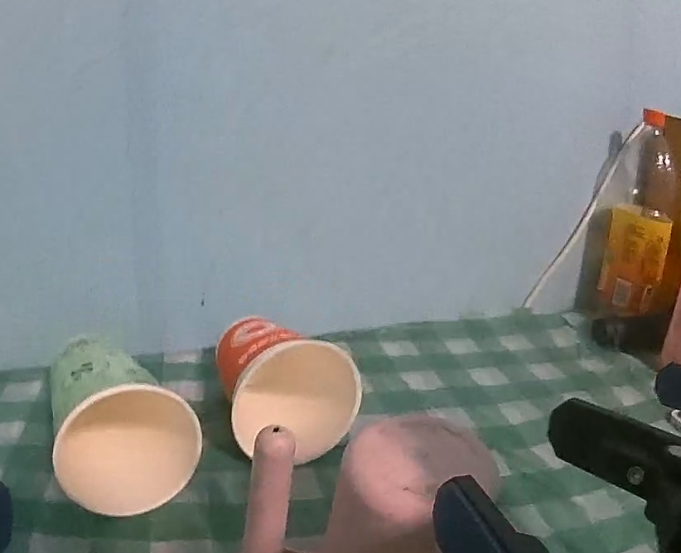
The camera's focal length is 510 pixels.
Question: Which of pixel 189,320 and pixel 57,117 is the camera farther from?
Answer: Pixel 189,320.

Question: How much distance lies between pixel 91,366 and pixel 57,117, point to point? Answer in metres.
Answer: 0.210 m.

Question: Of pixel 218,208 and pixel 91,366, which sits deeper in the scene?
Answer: Pixel 218,208.

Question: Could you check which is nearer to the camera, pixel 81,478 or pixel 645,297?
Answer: Pixel 81,478.

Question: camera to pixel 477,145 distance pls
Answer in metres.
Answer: 0.505 m.

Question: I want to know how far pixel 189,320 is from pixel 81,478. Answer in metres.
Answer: 0.214 m.

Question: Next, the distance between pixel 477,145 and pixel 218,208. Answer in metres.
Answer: 0.272 m.

